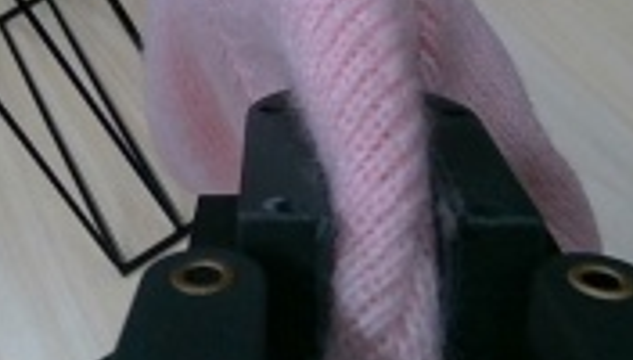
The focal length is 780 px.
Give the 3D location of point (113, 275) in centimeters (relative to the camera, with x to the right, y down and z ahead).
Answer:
(-9.6, 4.4, 37.0)

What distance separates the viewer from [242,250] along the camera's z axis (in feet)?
0.259

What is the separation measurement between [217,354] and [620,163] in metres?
0.328

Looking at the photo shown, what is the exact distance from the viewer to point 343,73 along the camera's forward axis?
85 millimetres

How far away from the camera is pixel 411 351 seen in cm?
8.0

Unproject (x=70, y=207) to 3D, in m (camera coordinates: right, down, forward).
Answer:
(-0.124, 0.013, 0.389)

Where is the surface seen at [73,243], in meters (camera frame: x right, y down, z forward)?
(-0.119, 0.030, 0.380)

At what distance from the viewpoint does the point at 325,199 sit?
8.4 centimetres

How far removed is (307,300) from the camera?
0.081m

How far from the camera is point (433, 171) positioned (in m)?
0.088

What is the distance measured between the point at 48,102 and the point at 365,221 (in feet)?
1.219

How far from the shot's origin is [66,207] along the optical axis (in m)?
0.389

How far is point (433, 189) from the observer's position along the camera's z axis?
3.38 inches

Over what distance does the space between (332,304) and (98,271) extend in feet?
1.014

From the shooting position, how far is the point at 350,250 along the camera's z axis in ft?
0.269

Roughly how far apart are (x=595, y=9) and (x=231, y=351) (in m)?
0.373

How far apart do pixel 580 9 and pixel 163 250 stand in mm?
238
